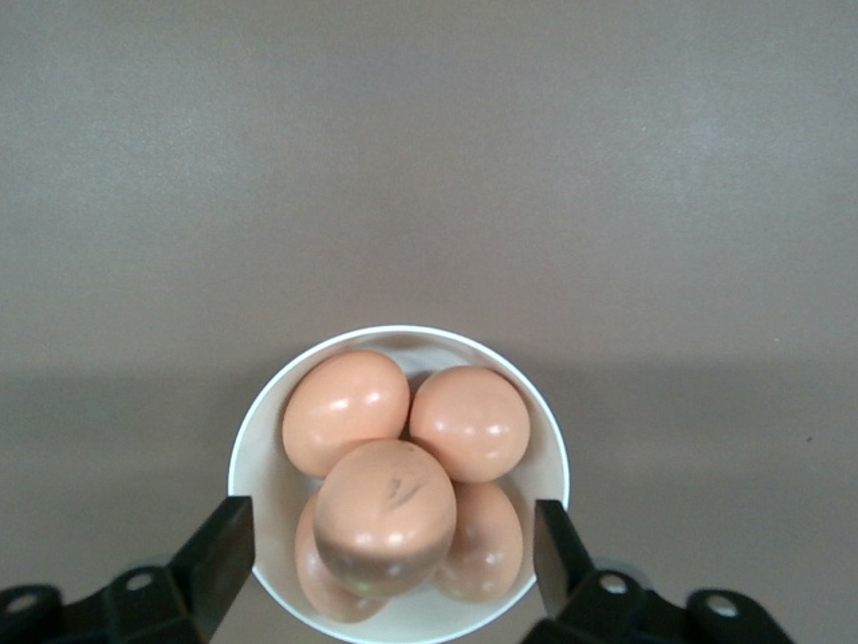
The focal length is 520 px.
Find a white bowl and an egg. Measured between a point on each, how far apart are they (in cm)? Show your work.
White bowl: pixel (421, 616), depth ≈ 19.1 cm
Egg: pixel (353, 399), depth ≈ 17.9 cm
Offset in the image plane ≈ 8.6 cm
Depth offset = 19.1 - 17.9 = 1.2 cm
Straight-line distance = √(offset in the image plane² + depth offset²) = √(8.6² + 1.2²) = 8.7 cm
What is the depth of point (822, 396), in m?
0.23
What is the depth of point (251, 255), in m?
0.21
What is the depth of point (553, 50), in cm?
20.8
